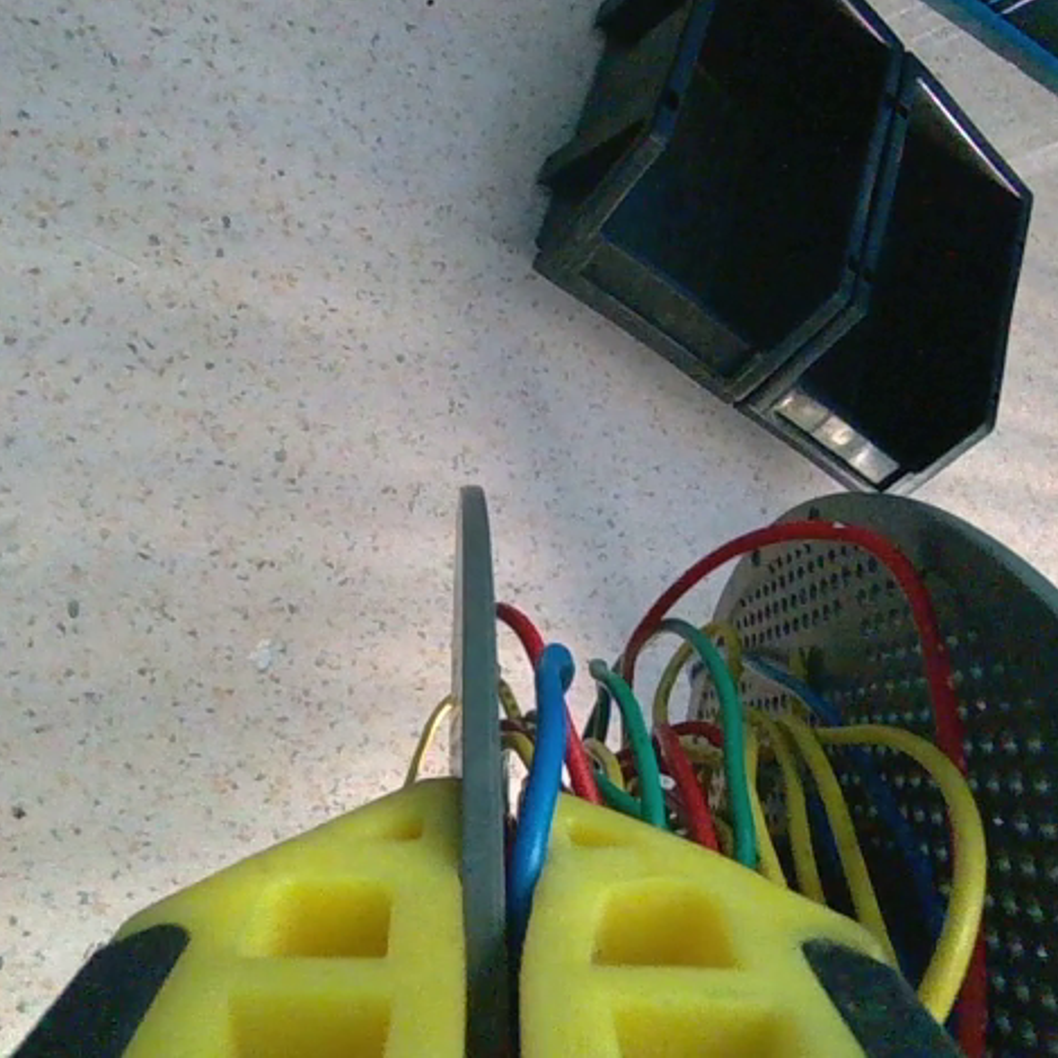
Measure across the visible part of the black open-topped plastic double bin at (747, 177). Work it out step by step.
True size ≈ 24.1 cm
Edges: (601, 63), (1005, 340)
Size in the image = √((1005 - 601)² + (340 - 63)²) = 490 px
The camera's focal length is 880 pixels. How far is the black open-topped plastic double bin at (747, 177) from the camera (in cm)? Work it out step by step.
Distance from the camera = focal length × true size / size in the image = 880 × 24.1 / 490 = 43.3 cm
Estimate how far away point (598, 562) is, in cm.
38.9
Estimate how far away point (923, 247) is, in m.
0.49
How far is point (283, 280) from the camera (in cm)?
31.7
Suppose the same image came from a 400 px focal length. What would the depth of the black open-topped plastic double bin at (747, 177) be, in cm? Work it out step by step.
Distance from the camera = focal length × true size / size in the image = 400 × 24.1 / 490 = 19.7 cm
